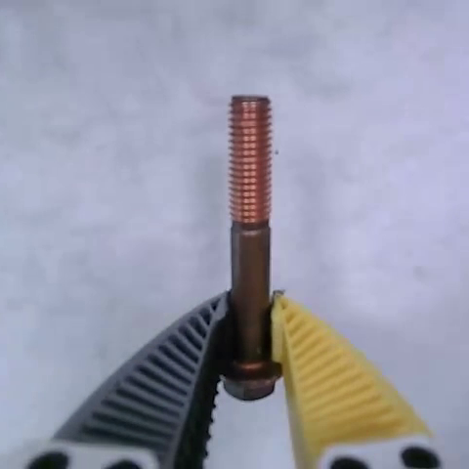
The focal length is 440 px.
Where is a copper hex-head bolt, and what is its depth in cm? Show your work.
Pixel: (251, 373)
Edge pixels: (251, 399), (257, 96)
Size in pixels = sqrt((257 - 251)^2 + (399 - 96)^2) = 303 px
Physical size ≈ 8.0 cm
Distance = focal length * physical size / size in pixels = 440 * 8.0 / 303 = 11.6 cm
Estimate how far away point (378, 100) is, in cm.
13.6
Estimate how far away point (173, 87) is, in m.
0.14
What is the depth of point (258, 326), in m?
0.12
